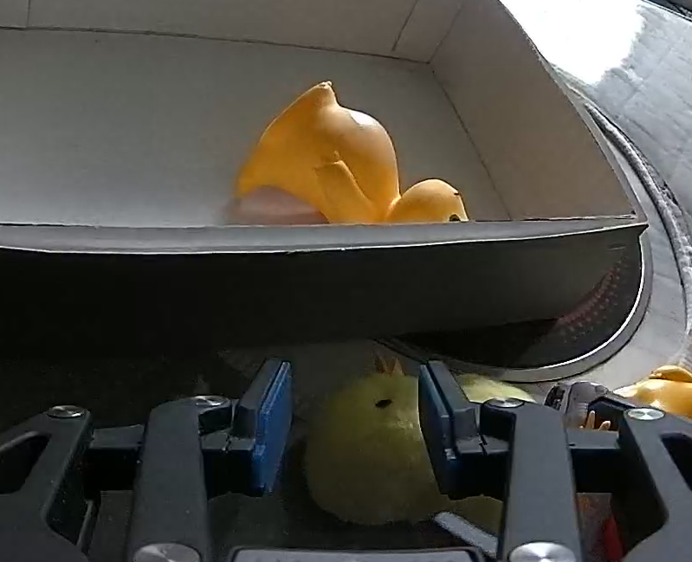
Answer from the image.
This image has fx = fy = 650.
Roughly how much farther back than the surface at [323, 540] is the surface at [112, 85] in mm? Just the number.

81

In this picture, how far from the camera is the surface at [20, 147] in mm? Just the number.

244

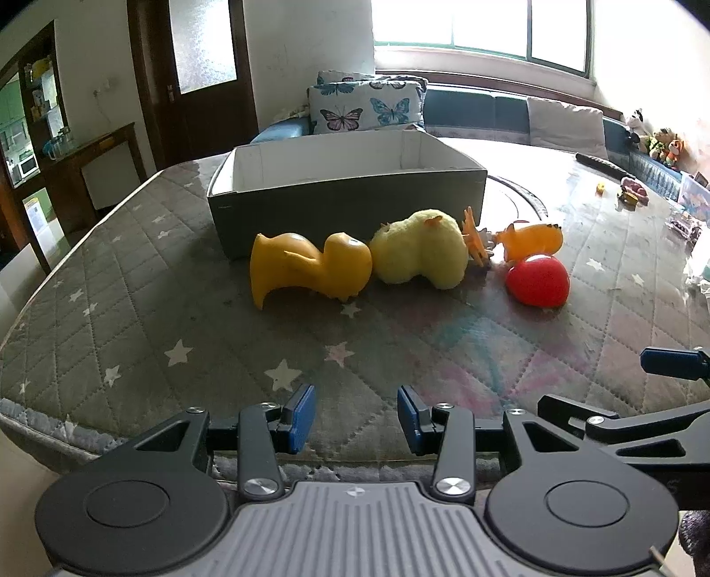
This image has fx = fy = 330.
Roughly how much farther back than the surface at [231, 219] is the surface at [313, 95] in mm? Just the number.

1192

In this picture, how far from the camera is the surface at [585, 377] in mm? Just the number.

190

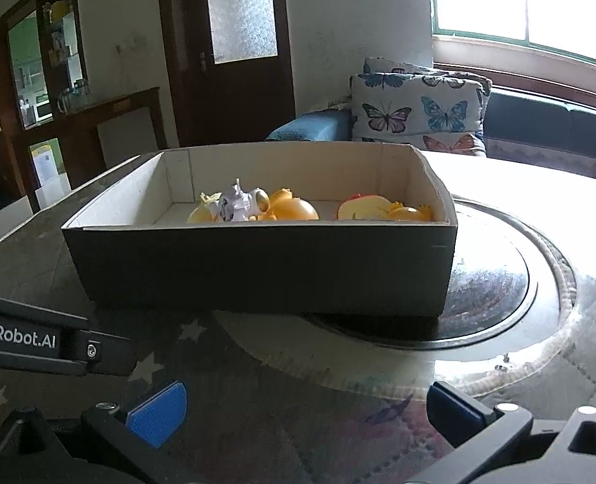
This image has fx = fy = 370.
Roughly how much farther back than the surface at [4, 364] is the surface at [360, 99] in mm? Just the number.

1530

In this picture, how far from the camera is the surface at [290, 424] in mm? Just the number.

171

